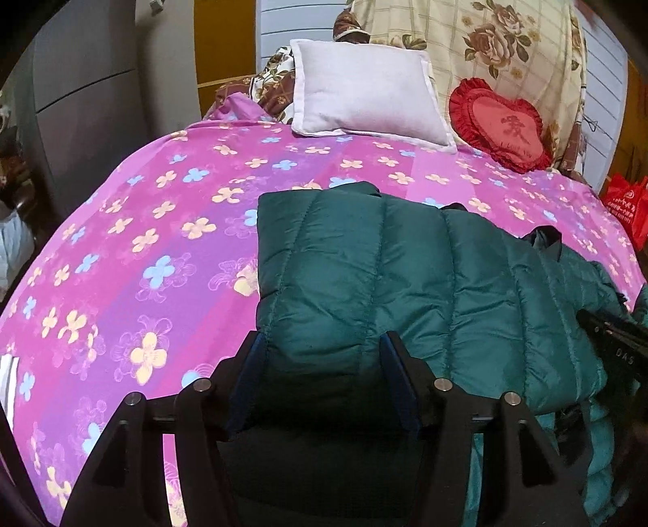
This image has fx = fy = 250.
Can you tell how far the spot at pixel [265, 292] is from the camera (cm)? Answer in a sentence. In camera coordinates, the spot at pixel [265, 292] has a depth of 13.1 cm.
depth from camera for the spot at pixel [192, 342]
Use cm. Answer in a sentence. Measured from the camera, the spot at pixel [192, 342] is 15.7 cm away.
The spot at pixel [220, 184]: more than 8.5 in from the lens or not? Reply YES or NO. YES
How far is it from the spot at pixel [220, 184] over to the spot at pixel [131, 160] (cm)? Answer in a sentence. The Euclidean distance from the spot at pixel [220, 184] to the spot at pixel [131, 160] measures 27.4 cm.
